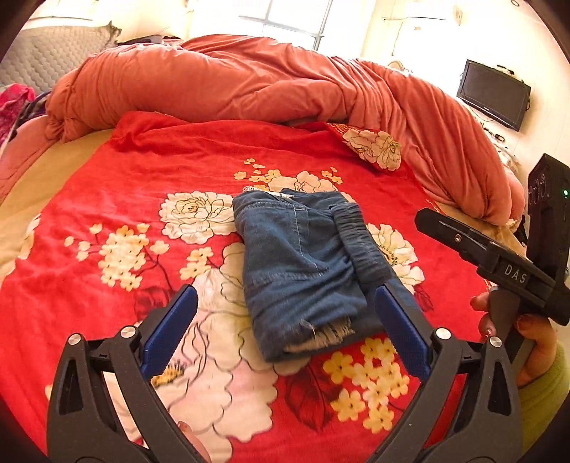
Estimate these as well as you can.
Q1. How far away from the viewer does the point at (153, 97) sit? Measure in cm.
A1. Maybe 39 cm.

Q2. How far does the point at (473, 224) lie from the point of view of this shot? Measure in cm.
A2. Its depth is about 50 cm.

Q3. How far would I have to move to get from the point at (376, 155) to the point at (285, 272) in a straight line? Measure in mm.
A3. The distance is about 420 mm.

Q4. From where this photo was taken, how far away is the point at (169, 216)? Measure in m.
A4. Estimated at 0.26 m.

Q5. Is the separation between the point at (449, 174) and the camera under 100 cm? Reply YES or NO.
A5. YES

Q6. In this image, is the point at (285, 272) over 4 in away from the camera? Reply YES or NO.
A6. YES

